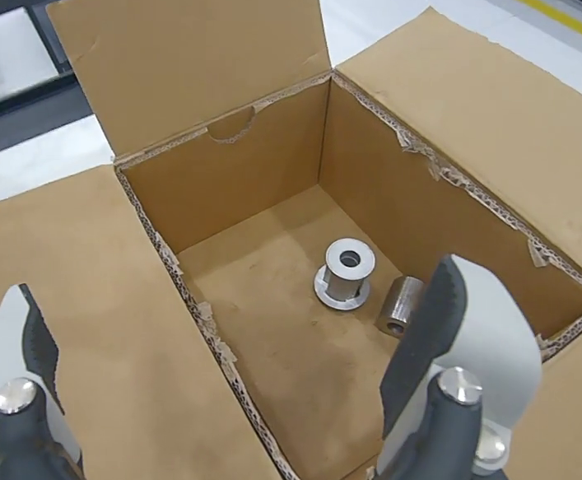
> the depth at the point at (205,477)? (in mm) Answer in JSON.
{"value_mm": 198}
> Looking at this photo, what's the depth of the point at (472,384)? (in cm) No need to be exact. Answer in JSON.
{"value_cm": 8}
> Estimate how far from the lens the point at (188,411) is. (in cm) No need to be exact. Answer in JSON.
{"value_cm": 22}
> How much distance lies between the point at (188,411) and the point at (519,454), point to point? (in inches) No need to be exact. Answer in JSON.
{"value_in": 7}
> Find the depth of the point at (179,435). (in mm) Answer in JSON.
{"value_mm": 208}
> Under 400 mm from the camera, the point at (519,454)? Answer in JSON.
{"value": true}
